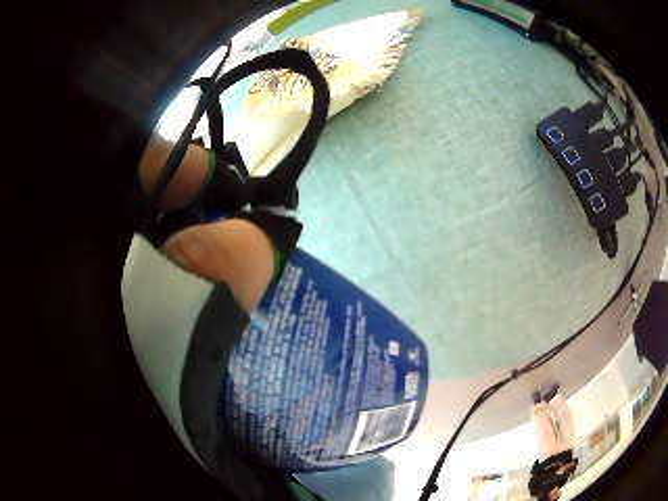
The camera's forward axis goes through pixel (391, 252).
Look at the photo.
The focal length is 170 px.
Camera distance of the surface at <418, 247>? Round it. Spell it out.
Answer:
fourteen centimetres
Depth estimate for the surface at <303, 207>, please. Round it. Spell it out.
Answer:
sixteen centimetres
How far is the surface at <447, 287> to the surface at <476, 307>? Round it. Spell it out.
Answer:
four centimetres
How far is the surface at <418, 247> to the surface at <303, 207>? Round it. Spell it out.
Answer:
thirteen centimetres
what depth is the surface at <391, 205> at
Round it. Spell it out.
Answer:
fourteen centimetres
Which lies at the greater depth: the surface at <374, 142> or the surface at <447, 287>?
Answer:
the surface at <447, 287>
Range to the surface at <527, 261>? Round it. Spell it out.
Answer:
twelve centimetres
